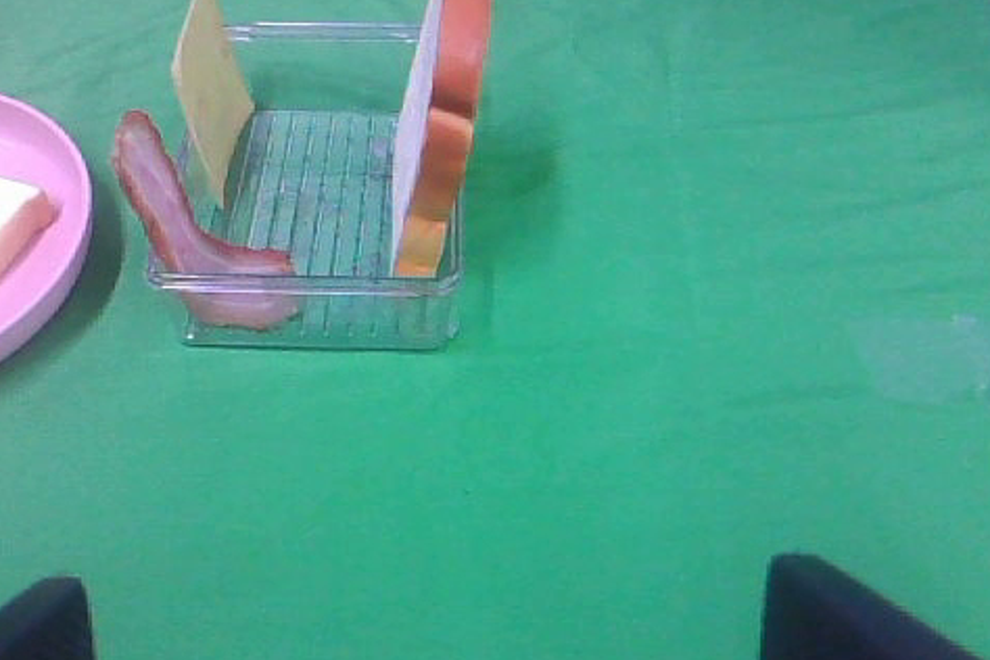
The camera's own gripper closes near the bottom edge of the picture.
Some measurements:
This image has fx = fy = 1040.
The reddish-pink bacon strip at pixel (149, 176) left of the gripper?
yes
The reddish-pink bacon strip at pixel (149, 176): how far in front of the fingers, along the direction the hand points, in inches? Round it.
13 inches
